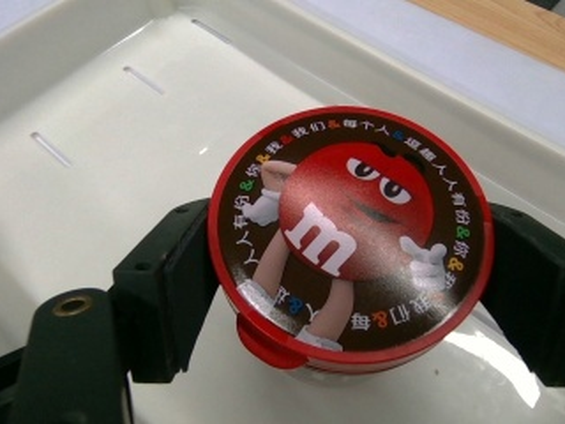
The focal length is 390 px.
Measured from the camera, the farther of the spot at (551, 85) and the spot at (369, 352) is the spot at (551, 85).
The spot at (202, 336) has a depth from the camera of 16.3 centimeters.
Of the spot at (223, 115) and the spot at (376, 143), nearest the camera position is the spot at (376, 143).
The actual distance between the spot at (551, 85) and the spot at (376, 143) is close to 19.3 centimeters.
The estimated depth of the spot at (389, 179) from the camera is 9.1 centimeters.
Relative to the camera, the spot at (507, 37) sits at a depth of 26.5 centimeters.
